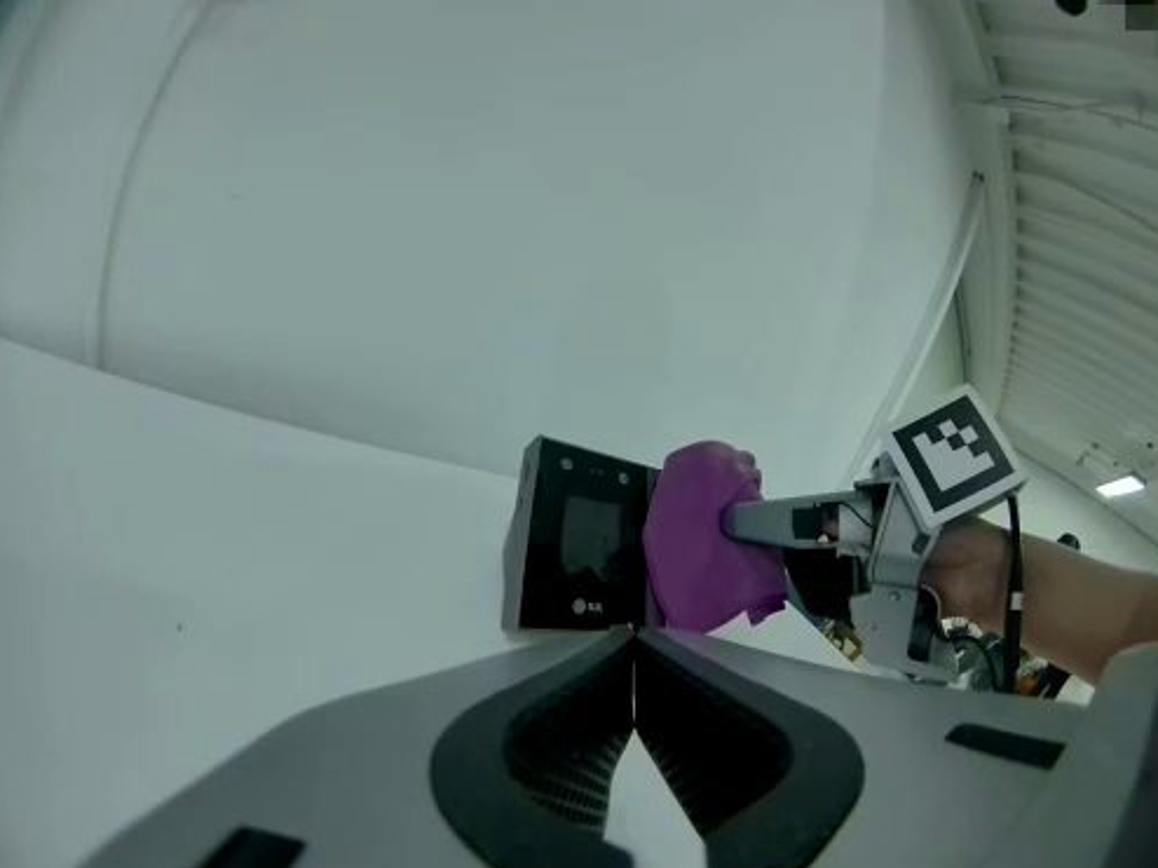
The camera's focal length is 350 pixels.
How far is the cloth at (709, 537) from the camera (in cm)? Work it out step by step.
Actual span ≈ 13.7 cm
Edge pixels: (691, 447), (726, 622)
Span in the image = √((726 - 691)² + (622 - 447)²) = 178 px
Distance = focal length × actual span / span in the image = 350 × 13.7 / 178 = 26.9 cm
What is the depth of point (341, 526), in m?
0.218
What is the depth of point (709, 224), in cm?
51.4
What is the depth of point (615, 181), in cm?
41.2
